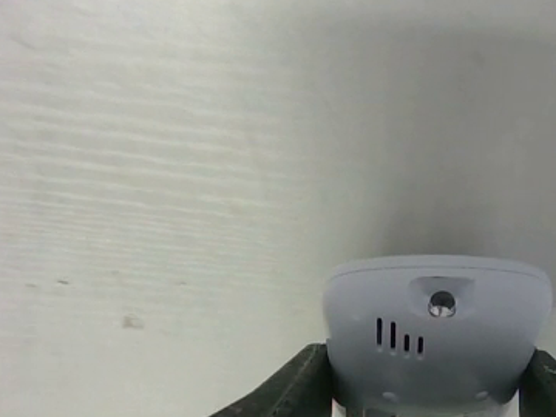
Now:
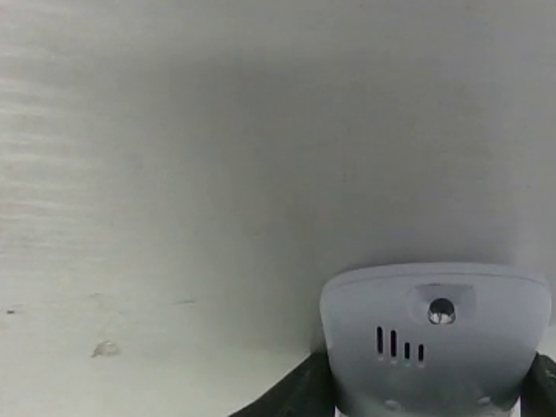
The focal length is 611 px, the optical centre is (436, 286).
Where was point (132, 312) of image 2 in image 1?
[142, 290]
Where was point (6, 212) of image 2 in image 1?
[44, 199]
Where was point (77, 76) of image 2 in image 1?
[67, 101]
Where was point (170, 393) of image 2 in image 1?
[189, 372]
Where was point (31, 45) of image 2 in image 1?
[37, 81]
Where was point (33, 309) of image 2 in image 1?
[74, 280]
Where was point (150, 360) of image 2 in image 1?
[166, 337]
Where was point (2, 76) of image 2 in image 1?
[25, 102]
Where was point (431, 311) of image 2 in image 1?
moved
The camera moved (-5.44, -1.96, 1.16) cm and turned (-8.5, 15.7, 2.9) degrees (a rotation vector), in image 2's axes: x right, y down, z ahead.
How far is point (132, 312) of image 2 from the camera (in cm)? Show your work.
Match in image 1: (142, 290)
Lens distortion: small
With the camera's turn undone = (142, 290) rotated by (8.5, -15.7, -2.9) degrees = (-109, 213)
Disparity in x = -109 - 132 = -241 px
Pixels from centre = -109 - 436 = -545 px
Depth = (focal length * move right - pixels from centre * move ahead) / disparity = (611 * (-5.44) - (-545) * 1.16) / (-241) = (-3323.84 - (-632.2)) / (-241) = -2691.64 / (-241) = 11.2 cm
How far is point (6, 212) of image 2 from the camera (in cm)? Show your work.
Match in image 1: (44, 199)
Lens distortion: too large to triangulate
Depth by eye ≈ 8.4 cm
